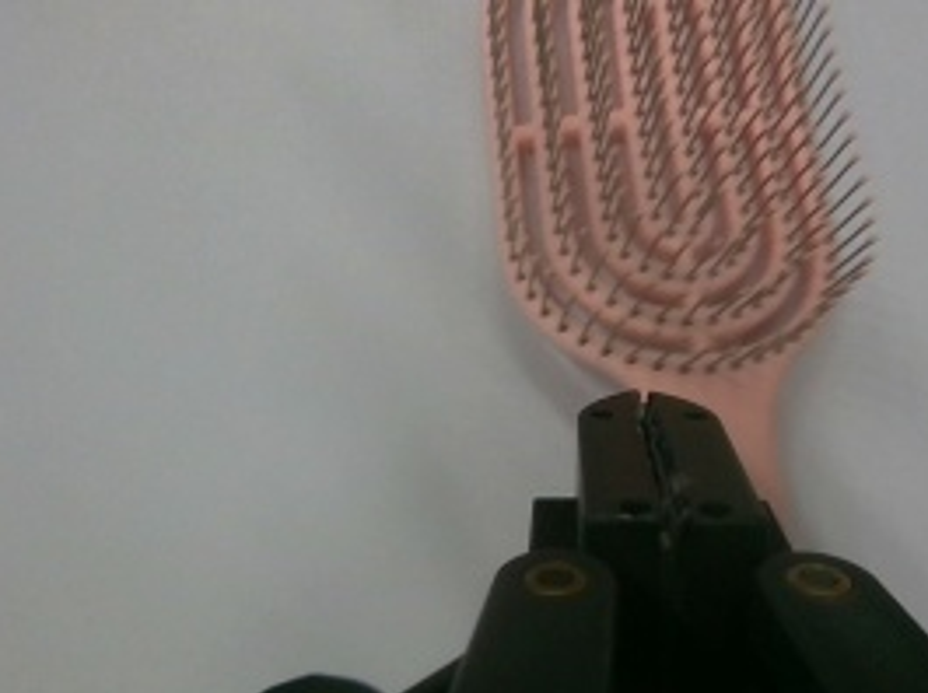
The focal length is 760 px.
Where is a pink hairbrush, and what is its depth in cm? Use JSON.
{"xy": [677, 194], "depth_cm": 15.8}
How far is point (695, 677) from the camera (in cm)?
7.5
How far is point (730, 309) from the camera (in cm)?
15.1
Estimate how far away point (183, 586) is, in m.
0.14
